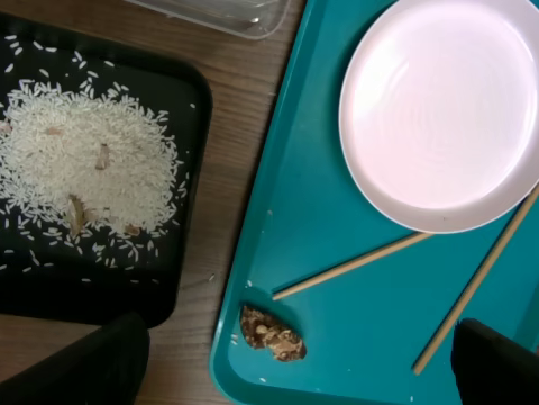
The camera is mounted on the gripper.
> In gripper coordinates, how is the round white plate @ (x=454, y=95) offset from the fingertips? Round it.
right by 0.12 m, up by 0.02 m, forward by 0.23 m
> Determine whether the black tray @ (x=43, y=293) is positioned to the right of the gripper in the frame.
no
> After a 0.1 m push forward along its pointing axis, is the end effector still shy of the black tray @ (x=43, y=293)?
yes
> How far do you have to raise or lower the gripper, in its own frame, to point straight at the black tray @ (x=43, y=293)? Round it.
down by 0.11 m
